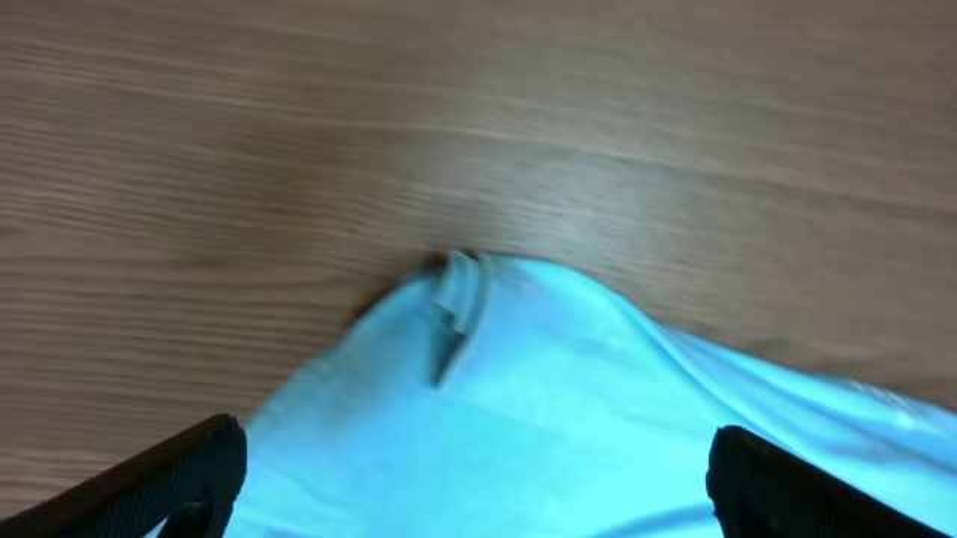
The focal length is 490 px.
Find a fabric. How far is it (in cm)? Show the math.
Location: (506, 413)
Edges: (275, 396), (897, 396)
Span in pixels = 897 - 275 = 622 px
True span ≈ 38.8 cm
Distance = focal length * true span / span in pixels = 490 * 38.8 / 622 = 30.6 cm
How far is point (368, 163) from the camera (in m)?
0.265
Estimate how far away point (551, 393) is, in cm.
28.9
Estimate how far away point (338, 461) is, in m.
0.282
